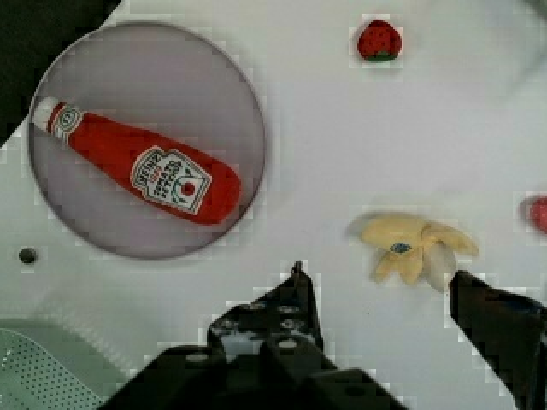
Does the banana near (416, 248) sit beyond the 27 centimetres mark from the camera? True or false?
true
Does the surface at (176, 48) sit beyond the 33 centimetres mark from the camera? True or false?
true
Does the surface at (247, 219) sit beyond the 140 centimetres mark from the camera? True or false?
false
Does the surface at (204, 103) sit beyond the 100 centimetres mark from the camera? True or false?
false
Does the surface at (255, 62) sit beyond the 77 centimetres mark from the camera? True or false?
false
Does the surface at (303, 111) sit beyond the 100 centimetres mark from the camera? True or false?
false
